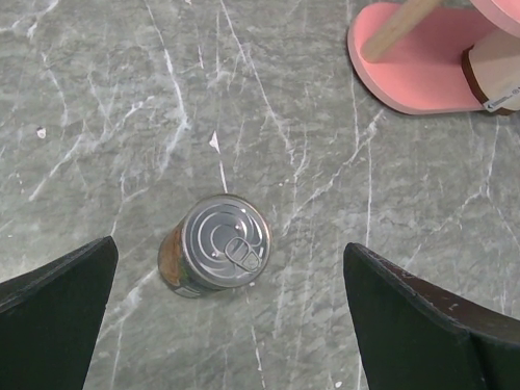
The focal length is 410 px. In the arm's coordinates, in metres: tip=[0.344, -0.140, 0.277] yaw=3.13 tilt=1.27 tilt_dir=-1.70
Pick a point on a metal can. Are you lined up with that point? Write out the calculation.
Metal can: pixel (216, 251)
Going straight down, the gripper lands at: (132, 314)
Error right in the picture ≈ 0.045 m
Error up in the picture ≈ 0.041 m
Picture right, in the arm's axes = (cos(yaw), sin(yaw)) = (cos(3.13), sin(3.13)) = (-1.000, 0.012)
Picture up, in the arm's axes = (-sin(yaw), cos(yaw)) = (-0.012, -1.000)
Move = error right × picture right + error up × picture up = 0.045 × (-1.000, 0.012) + 0.041 × (-0.012, -1.000) = (-0.045, -0.040) m
Goal = tip + move = (0.344, -0.140) + (-0.045, -0.040) = (0.299, -0.180) m
Distance to move = √((-0.045)² + (-0.040)²) = 0.060 m
Lined up (within 0.02 m)? 0.060 ≥ 0.02, so no
